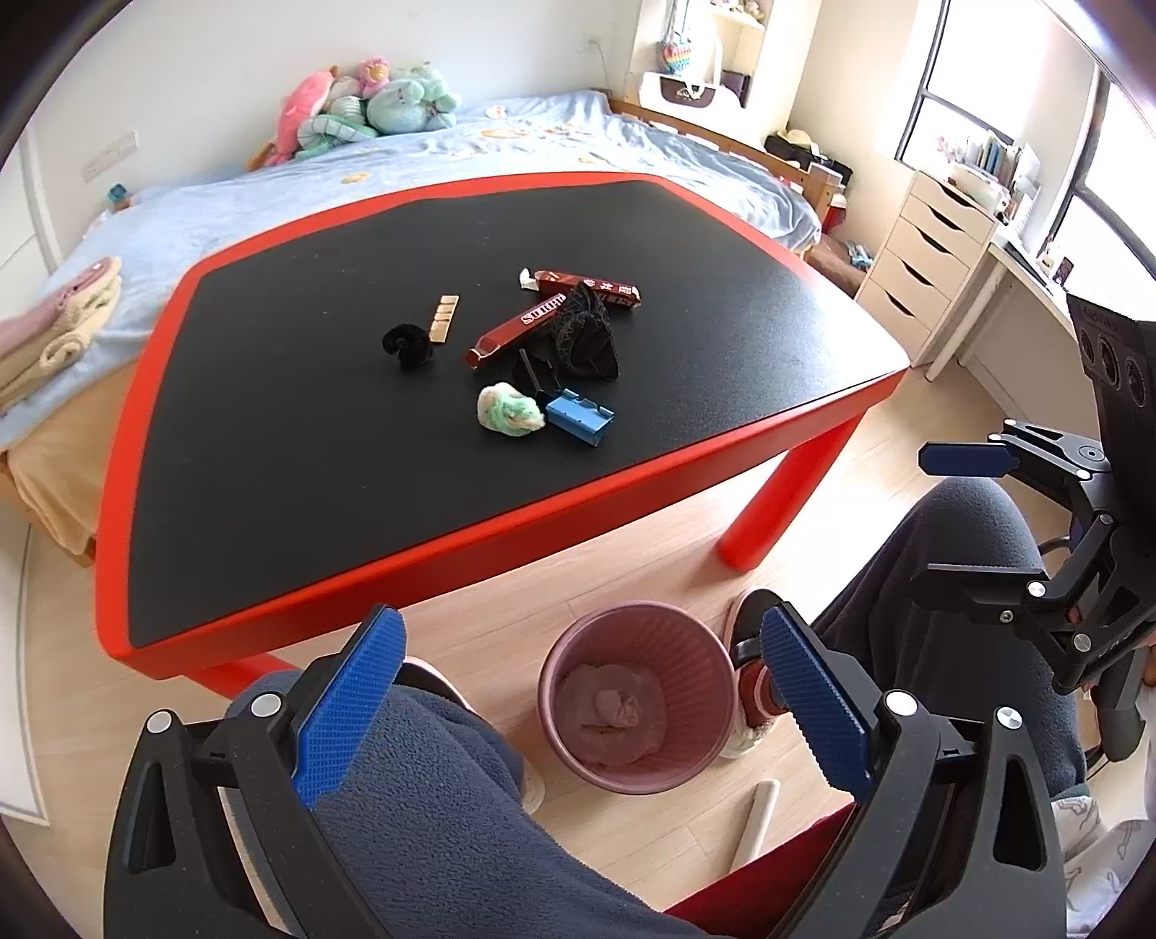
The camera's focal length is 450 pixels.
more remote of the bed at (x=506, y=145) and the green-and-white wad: the bed
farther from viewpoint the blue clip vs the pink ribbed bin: the pink ribbed bin
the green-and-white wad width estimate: 0.024 m
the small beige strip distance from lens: 0.289 m
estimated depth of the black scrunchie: 0.254 m
